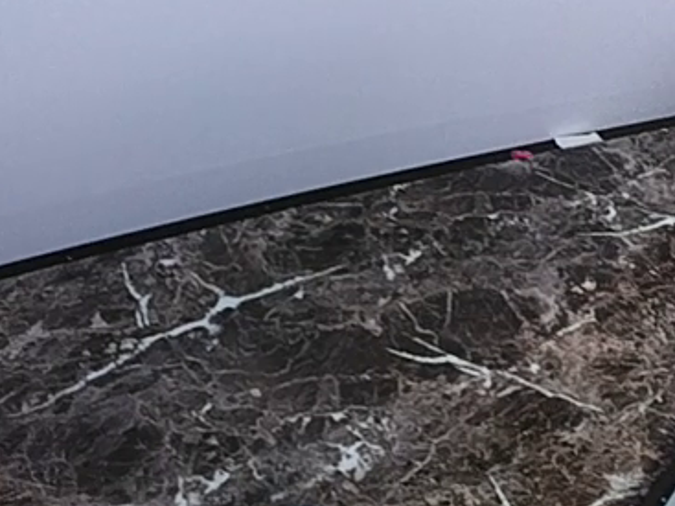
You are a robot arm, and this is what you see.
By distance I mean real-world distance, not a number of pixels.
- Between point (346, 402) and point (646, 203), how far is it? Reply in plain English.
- The direct distance between point (646, 203) and point (346, 402) works out to 38.7 cm.
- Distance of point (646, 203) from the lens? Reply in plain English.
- In camera coordinates, point (646, 203) has a depth of 60.2 cm.
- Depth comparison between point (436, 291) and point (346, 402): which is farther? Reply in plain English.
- Between point (436, 291) and point (346, 402), the more distant from the lens is point (436, 291).
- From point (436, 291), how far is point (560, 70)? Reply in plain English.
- Between point (436, 291) and point (560, 70), the distance is 29.1 cm.
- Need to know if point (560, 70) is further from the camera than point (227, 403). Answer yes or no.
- yes
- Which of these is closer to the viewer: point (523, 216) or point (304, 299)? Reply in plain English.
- Checking point (523, 216) against point (304, 299), the one with less depth is point (304, 299).
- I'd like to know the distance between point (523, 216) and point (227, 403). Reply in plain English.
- The distance of point (523, 216) from point (227, 403) is about 32.5 cm.
